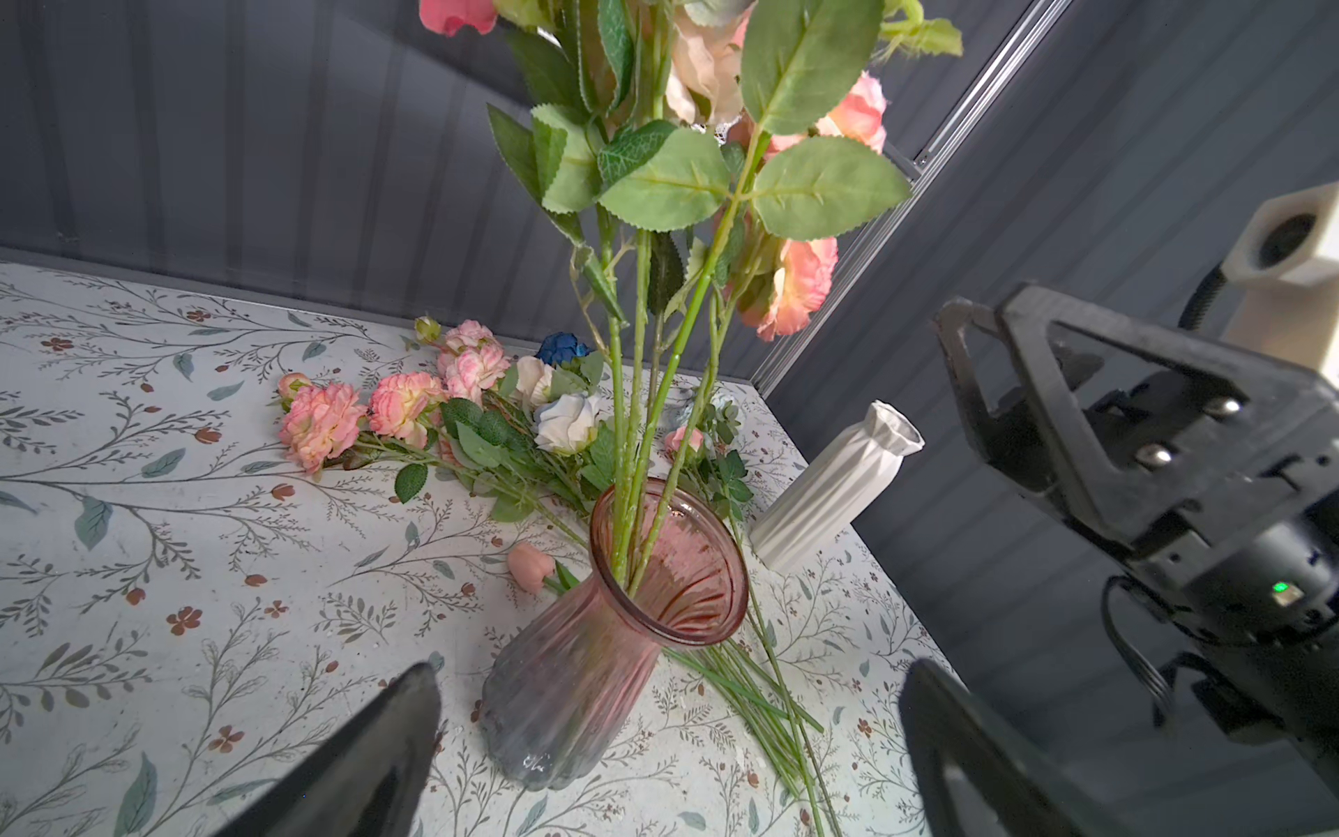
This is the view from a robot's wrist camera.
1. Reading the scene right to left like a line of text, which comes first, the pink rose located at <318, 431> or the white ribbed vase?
the white ribbed vase
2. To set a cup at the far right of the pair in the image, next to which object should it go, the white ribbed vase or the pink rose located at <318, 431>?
the white ribbed vase
